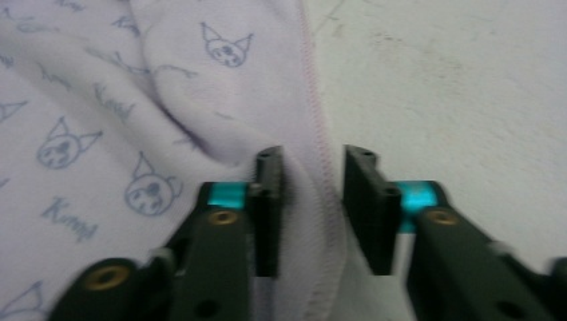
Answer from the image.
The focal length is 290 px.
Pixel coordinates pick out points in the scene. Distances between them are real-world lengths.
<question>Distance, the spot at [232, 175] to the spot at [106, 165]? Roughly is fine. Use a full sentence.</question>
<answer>Between the spot at [232, 175] and the spot at [106, 165], the distance is 2 inches.</answer>
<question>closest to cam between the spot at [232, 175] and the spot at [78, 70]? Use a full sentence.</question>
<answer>Depth-wise, of the spot at [232, 175] and the spot at [78, 70], the nearer is the spot at [232, 175].</answer>
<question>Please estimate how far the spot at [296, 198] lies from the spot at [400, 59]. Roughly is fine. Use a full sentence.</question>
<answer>As the crow flies, the spot at [296, 198] to the spot at [400, 59] is 4 inches.</answer>
